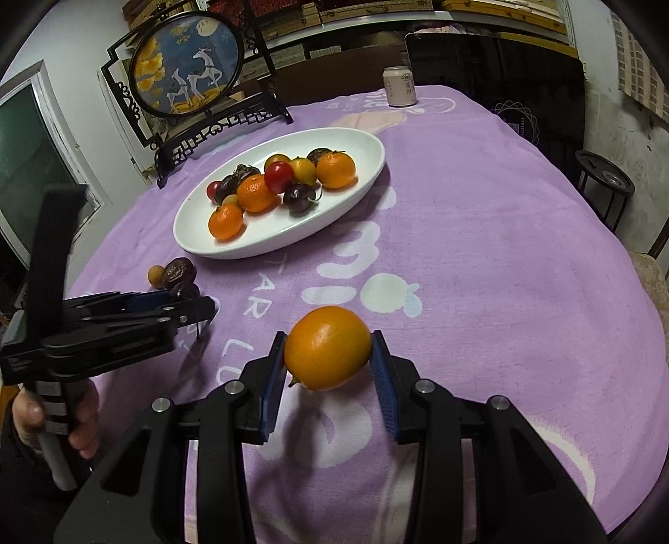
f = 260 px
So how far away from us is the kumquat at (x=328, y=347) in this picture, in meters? 0.10 meters.
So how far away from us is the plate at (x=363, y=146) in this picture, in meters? 0.28 meters.
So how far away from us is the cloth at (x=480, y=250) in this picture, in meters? 0.16 meters.
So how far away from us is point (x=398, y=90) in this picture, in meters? 0.42 meters.
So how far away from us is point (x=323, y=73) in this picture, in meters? 0.96 meters.
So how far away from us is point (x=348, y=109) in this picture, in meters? 0.50 meters.
